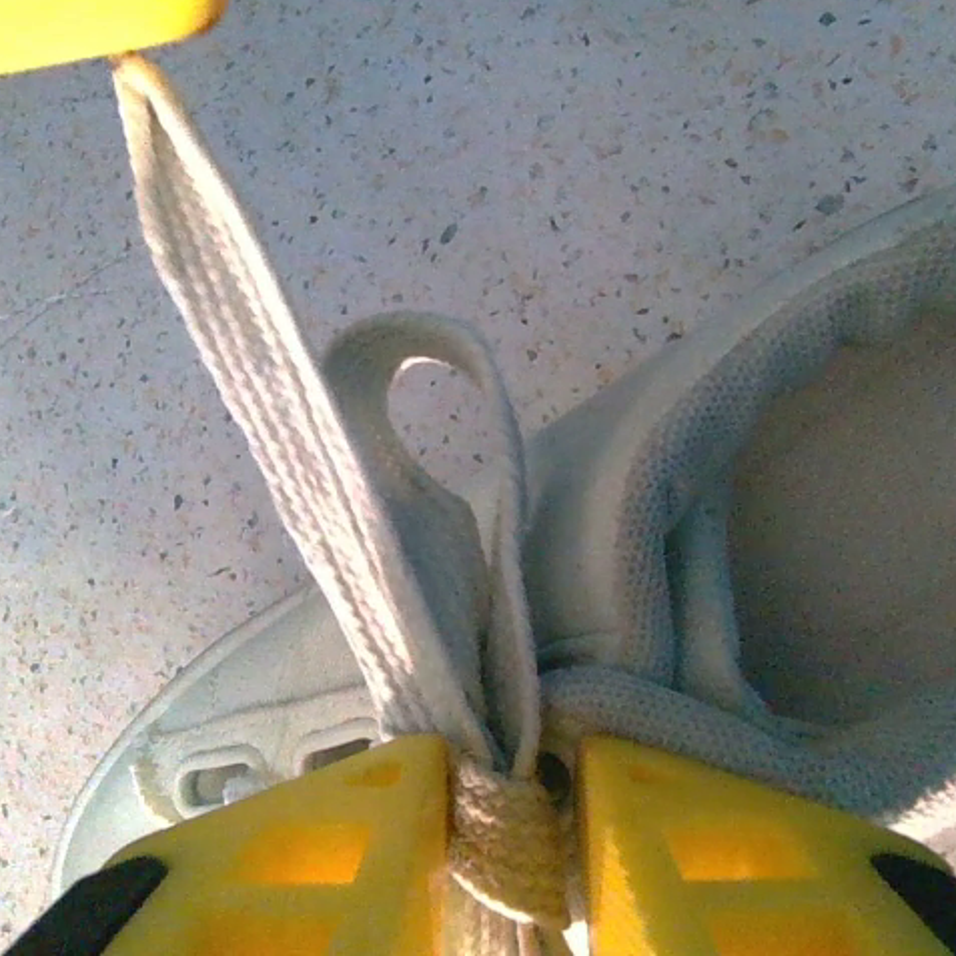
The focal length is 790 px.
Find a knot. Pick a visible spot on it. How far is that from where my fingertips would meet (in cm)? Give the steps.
Where the fingertips would meet: pixel (511, 774), depth: about 9.3 cm
Knot: pixel (504, 840), depth: about 8.1 cm
Forward = object depth - fingertip depth = 8.1 - 9.3 = -1.2 cm
Right of the fingertips: about -0.1 cm
Down from the fingertips: about 0.3 cm
Straight-line distance = sqrt(forward^2 + right^2 + down^2) = sqrt((-1.2)^2 + (-0.1)^2 + 0.3^2) = 1.2 cm
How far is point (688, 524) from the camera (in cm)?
9.6
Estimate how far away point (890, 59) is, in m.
0.15
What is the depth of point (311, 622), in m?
0.14
